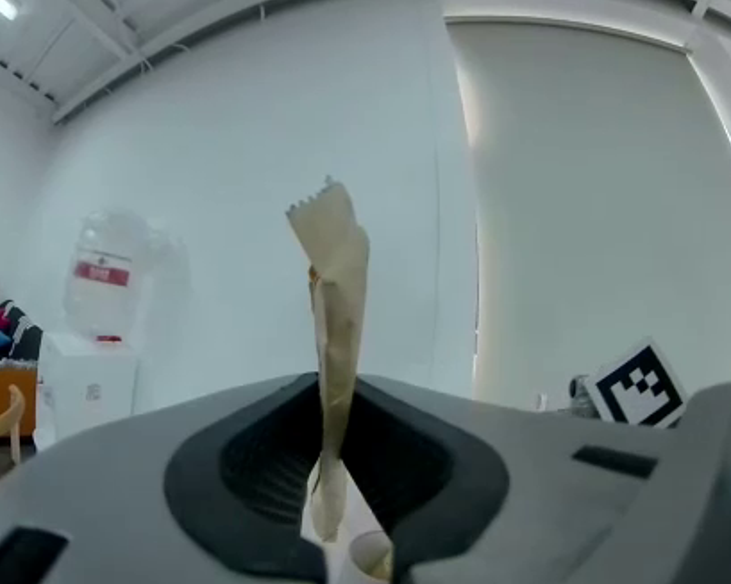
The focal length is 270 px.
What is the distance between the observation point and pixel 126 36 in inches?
38.85

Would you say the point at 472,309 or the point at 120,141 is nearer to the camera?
the point at 472,309

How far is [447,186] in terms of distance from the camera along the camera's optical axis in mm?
708

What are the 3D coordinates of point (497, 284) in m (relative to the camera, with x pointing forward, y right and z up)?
(0.845, 0.425, 0.014)

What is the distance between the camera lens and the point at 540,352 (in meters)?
0.791

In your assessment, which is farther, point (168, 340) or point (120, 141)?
point (120, 141)

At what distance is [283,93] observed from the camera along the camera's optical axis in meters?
0.896

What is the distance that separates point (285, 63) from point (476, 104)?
891 mm

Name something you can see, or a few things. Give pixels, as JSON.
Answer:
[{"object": "paper-wrapped toothbrush", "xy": [333, 324]}]

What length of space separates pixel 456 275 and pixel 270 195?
2.052 feet

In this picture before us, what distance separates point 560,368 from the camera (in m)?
0.771

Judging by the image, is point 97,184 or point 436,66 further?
point 97,184

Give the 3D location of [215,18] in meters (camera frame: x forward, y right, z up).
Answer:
(0.997, -0.908, 1.700)

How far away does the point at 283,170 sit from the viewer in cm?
82.4

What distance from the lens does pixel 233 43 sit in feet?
3.527

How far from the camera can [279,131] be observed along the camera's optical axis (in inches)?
33.86

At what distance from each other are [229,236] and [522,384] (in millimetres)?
1048

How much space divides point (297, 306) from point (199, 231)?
50.2 centimetres
